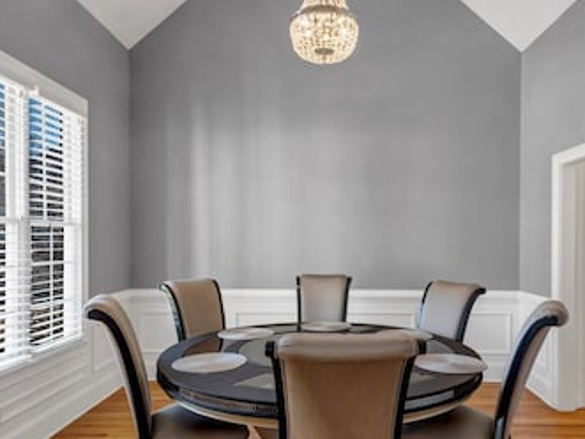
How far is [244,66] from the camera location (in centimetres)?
485

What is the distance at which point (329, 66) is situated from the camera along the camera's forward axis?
4.80 m

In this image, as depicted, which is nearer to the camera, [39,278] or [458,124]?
[39,278]

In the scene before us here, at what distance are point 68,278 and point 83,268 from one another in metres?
0.14

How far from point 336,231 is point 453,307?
1.74 meters

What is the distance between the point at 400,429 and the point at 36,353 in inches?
102

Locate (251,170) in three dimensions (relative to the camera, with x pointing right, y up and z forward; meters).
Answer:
(-0.36, 0.44, 4.82)

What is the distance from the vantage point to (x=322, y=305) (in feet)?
12.4

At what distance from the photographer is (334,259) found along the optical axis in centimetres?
478

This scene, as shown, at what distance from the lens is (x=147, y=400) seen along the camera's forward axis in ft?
7.59

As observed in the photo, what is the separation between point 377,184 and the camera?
4778 mm

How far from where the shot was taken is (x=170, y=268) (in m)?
4.86

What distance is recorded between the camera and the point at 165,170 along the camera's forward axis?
4.89 metres

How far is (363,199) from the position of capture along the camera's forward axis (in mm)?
4784

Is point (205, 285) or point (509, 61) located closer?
point (205, 285)

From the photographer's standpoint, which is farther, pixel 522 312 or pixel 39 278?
pixel 522 312

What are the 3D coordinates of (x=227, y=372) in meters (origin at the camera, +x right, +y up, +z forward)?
(-0.26, -0.63, 2.14)

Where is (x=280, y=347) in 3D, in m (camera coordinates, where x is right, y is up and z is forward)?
(-0.03, -0.38, 1.53)

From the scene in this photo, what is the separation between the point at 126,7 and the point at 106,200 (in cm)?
158

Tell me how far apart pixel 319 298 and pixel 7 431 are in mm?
2063

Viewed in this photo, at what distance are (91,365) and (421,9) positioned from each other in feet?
13.6
